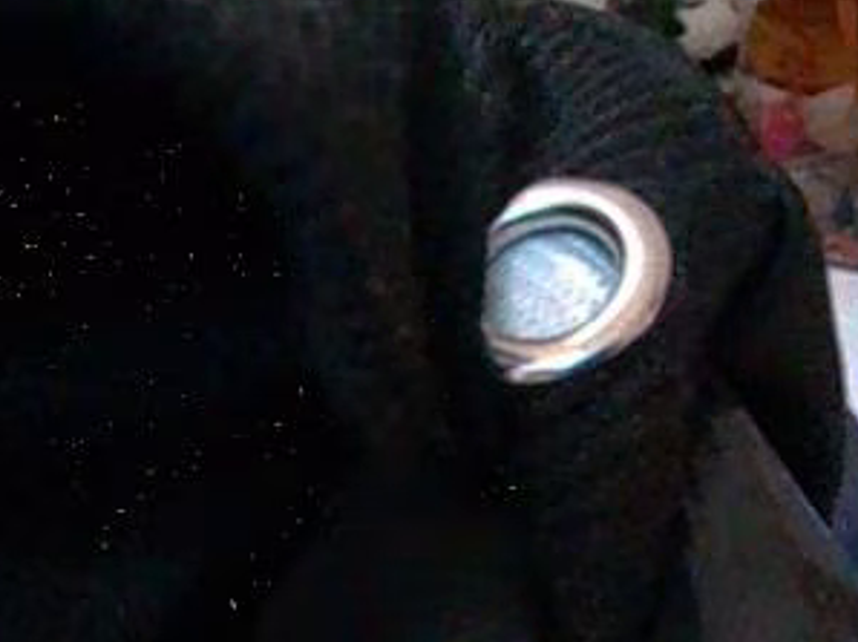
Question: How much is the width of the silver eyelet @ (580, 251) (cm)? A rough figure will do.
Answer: 1 cm.

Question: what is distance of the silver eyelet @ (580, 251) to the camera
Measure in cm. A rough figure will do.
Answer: 7 cm.

